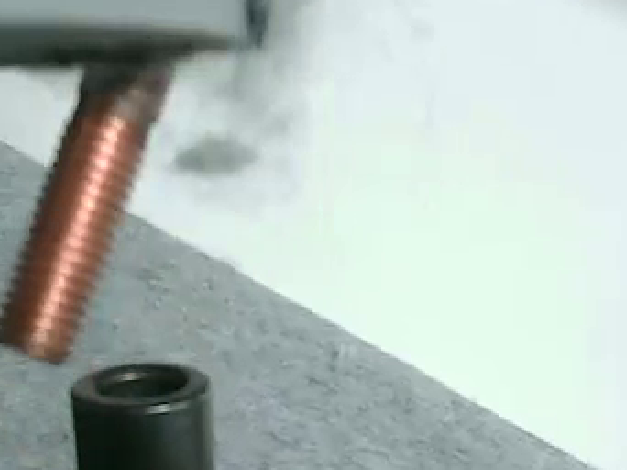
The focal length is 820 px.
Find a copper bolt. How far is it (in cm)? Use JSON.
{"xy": [96, 164], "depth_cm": 8.8}
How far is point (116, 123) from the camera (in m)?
0.089
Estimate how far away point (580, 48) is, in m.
0.371
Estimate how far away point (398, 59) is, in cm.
40.6
